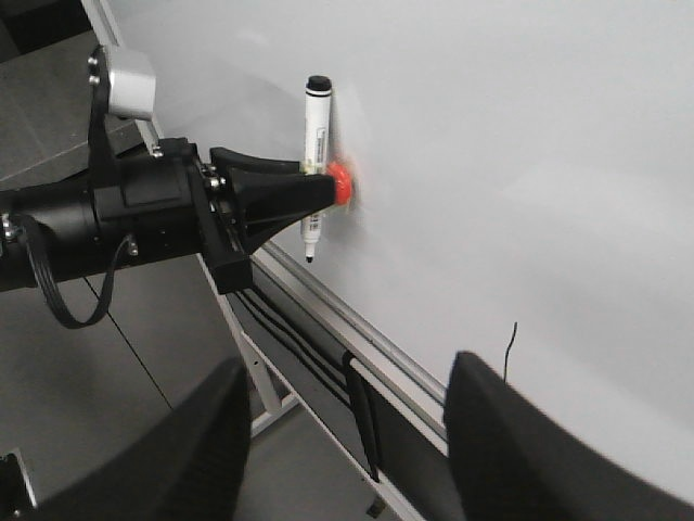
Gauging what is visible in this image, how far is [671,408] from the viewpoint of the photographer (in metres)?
0.237

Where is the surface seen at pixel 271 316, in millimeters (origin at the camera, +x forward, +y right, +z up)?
(730, -110, -92)

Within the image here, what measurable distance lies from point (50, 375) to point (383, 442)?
670mm

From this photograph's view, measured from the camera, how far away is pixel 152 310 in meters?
1.059

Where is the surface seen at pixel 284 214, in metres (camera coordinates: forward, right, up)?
(0.328, -0.041, 0.021)

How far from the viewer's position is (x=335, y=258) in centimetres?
45.4

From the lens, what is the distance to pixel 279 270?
614 millimetres

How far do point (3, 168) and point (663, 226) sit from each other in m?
0.869

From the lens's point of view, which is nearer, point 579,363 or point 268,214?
point 579,363

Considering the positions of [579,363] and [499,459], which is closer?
[499,459]

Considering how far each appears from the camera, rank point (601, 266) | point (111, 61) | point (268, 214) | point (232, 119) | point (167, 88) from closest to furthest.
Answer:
1. point (601, 266)
2. point (111, 61)
3. point (268, 214)
4. point (232, 119)
5. point (167, 88)

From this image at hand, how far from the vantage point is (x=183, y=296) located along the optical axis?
1090mm

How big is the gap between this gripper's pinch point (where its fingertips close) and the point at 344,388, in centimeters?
52.2

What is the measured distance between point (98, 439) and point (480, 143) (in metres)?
1.163

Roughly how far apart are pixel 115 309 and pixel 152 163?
0.799 meters

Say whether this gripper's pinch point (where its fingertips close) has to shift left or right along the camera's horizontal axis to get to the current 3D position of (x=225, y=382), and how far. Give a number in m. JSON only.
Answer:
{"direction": "left", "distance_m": 0.024}

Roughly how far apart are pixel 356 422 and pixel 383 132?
457 millimetres

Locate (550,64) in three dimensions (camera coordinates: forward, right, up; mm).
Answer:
(198, 74, 68)

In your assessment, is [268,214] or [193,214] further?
[268,214]

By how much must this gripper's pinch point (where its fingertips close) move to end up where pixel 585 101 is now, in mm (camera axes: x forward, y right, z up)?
(78, 84, 85)

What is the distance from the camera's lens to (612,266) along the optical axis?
22.3 centimetres

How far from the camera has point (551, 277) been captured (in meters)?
0.255

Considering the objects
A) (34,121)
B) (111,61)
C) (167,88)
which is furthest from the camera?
(34,121)

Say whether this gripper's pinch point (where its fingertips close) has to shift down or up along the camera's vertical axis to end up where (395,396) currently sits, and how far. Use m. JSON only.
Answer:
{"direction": "down", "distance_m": 0.114}

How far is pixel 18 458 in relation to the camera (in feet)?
1.703

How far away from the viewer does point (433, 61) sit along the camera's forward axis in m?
0.245
